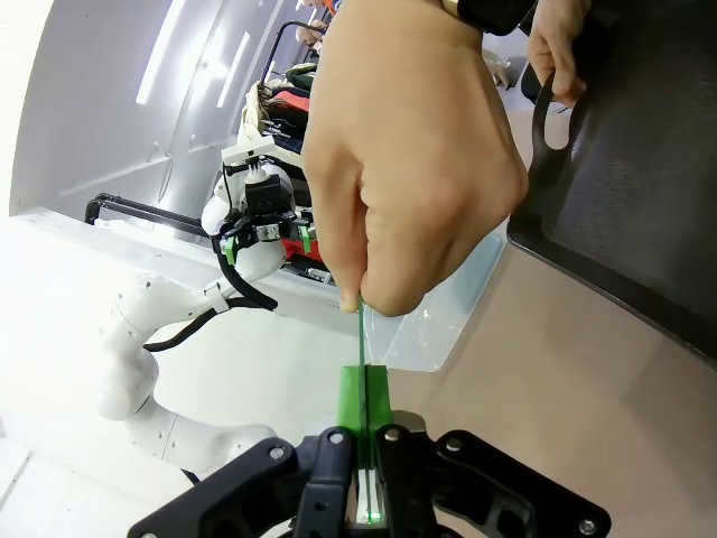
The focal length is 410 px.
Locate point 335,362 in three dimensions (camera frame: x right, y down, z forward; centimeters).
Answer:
(-11.4, 40.2, 191.1)

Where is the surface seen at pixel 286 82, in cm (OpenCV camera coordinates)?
(-31.7, -85.1, 160.1)

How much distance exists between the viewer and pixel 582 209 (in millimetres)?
313

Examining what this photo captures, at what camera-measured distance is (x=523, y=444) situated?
0.376 m

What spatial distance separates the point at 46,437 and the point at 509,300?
9.169 ft

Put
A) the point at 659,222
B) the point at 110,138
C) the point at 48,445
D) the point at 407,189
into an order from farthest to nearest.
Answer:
the point at 110,138
the point at 48,445
the point at 659,222
the point at 407,189

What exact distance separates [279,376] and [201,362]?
38.4 centimetres

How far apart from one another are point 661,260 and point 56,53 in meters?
2.387

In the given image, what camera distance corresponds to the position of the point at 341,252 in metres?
0.177

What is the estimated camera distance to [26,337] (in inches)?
65.79

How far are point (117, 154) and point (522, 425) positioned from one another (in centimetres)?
321.5

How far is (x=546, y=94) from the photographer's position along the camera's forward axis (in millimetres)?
334

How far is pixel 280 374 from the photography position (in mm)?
1869

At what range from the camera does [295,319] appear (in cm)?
186.0

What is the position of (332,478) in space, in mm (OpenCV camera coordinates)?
(-7, 48, 90)

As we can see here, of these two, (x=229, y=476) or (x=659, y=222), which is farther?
(x=659, y=222)

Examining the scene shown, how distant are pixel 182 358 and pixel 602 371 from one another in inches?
72.66

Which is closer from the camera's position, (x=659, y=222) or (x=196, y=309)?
(x=659, y=222)

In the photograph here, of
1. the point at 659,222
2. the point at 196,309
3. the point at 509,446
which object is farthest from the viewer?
the point at 196,309

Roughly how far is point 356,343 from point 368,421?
71.92 inches

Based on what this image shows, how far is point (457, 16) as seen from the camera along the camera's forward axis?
12.8 centimetres

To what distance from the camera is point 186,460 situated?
71.8 centimetres

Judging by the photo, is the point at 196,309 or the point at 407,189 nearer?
the point at 407,189
